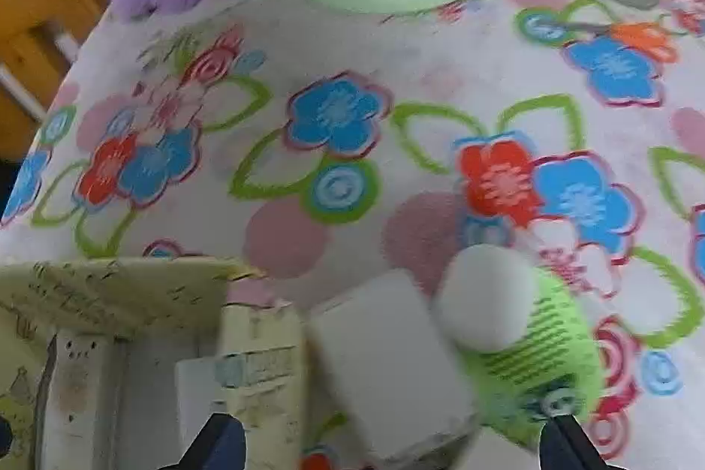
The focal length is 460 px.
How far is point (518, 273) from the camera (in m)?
0.224
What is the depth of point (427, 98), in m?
0.300
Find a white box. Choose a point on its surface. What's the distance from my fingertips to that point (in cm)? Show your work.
Where the fingertips would meet: pixel (395, 427), depth: about 12.9 cm
White box: pixel (396, 377), depth: about 20.9 cm
Ahead = object depth - fingertip depth = 20.9 - 12.9 = 8.0 cm
Right of the fingertips: about 0.1 cm
Down from the fingertips: about -0.1 cm
Straight-line distance = sqrt(ahead^2 + right^2 + down^2) = sqrt(8.0^2 + 0.1^2 + (-0.1)^2) = 8.0 cm
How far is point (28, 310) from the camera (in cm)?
20.5
